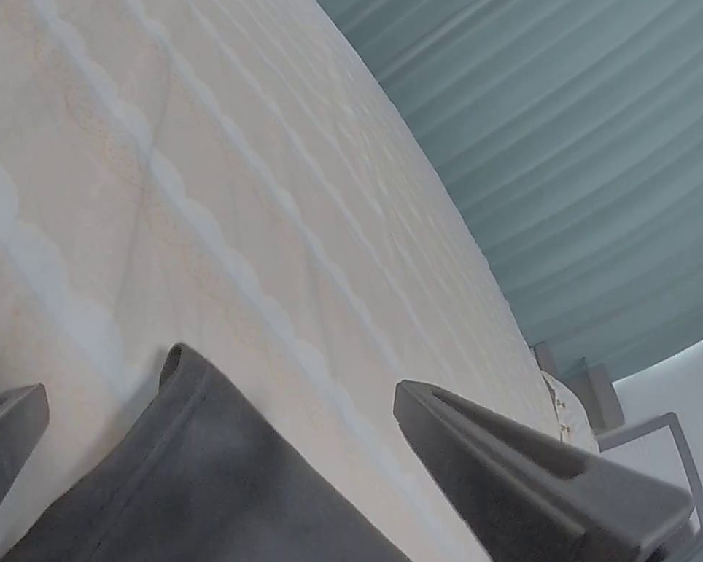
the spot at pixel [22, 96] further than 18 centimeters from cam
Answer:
no
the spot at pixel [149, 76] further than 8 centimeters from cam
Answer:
yes
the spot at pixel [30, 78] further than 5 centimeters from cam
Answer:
yes
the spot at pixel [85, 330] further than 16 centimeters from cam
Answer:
no
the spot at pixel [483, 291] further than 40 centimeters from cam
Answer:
yes
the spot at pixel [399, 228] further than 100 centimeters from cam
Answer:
no
